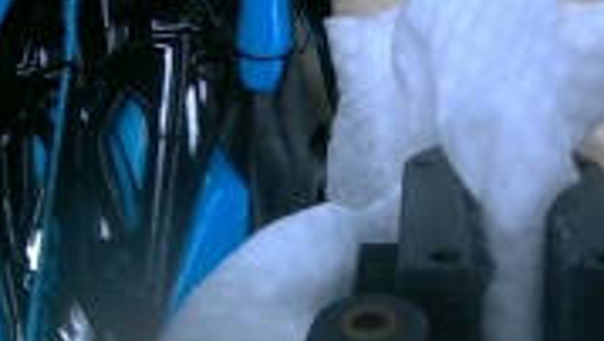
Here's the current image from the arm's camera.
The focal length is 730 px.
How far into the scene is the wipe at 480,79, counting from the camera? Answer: Estimated at 8.3 cm.
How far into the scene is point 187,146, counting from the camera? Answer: Estimated at 10.9 cm.
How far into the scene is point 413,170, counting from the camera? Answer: Estimated at 8.6 cm.
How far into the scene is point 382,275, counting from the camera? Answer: Estimated at 7.7 cm.
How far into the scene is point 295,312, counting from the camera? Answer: Estimated at 7.9 cm.
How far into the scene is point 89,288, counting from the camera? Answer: Estimated at 10.3 cm.
